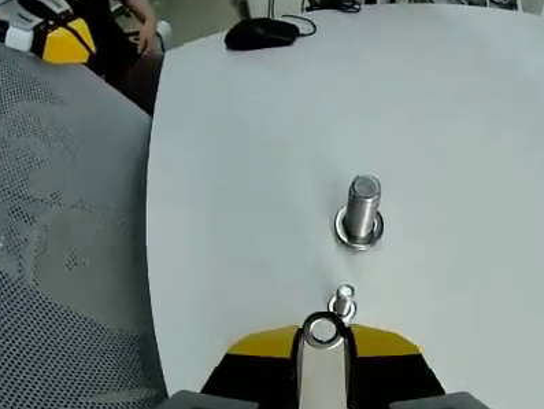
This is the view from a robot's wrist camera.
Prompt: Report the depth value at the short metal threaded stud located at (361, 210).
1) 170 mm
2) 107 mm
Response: 1

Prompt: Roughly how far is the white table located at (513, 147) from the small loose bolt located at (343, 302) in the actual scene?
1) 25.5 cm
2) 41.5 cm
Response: 1

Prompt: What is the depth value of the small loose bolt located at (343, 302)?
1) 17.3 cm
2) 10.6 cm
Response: 1

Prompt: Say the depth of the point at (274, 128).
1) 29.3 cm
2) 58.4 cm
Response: 1

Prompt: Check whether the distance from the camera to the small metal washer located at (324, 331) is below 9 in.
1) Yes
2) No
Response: 1

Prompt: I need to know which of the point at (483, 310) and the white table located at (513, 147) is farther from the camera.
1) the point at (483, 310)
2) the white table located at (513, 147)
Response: 2

